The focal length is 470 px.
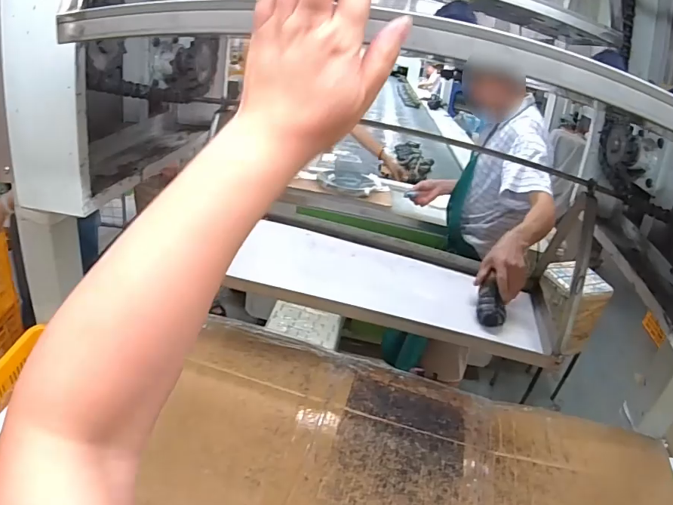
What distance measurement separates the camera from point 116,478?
20.0 centimetres

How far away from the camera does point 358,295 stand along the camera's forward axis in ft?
2.986

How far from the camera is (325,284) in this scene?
92.7 cm

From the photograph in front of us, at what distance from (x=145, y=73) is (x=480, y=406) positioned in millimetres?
957

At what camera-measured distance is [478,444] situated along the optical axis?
31.07 inches

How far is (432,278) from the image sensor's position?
1.021 meters

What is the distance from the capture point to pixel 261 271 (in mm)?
943

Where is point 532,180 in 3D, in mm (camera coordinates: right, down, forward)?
(532, -203, 1166)

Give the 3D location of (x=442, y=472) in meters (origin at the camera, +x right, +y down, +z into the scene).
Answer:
(0.195, 0.364, 0.719)

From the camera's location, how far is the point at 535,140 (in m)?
1.235

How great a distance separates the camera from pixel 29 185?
0.521 m

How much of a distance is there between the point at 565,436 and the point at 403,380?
1.246 feet

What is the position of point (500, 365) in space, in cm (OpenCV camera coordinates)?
(92.6, 59.0, 241.6)

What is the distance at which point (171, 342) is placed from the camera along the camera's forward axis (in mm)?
232

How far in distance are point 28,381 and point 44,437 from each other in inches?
1.22
